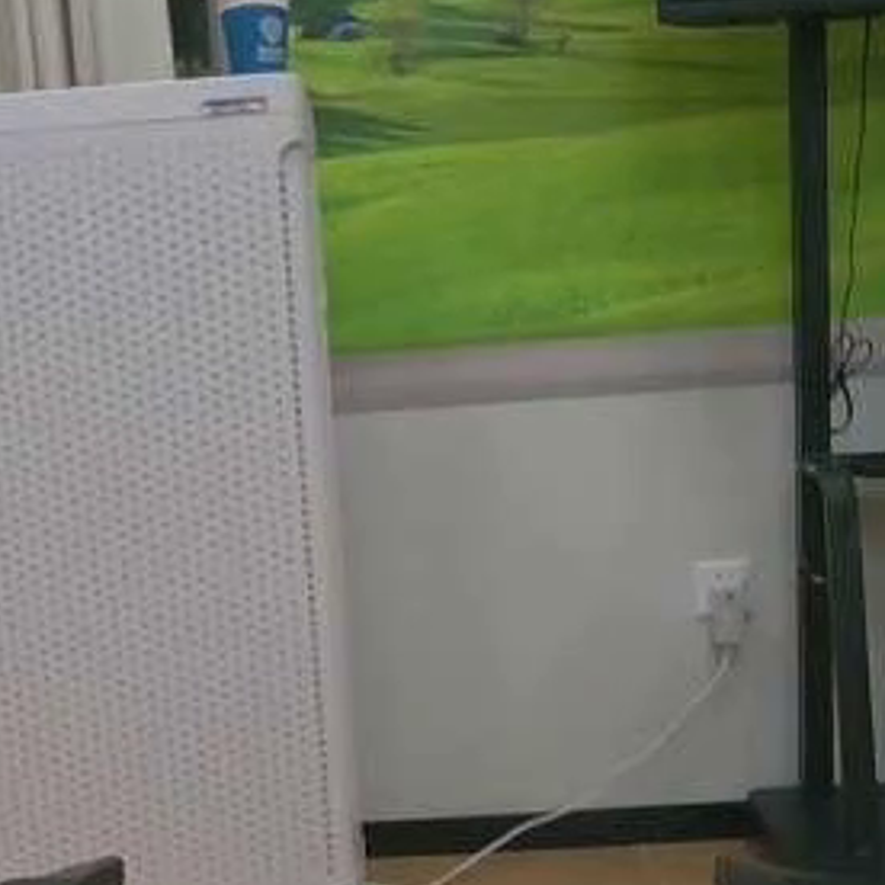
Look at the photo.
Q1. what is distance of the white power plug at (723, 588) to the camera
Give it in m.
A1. 1.855m

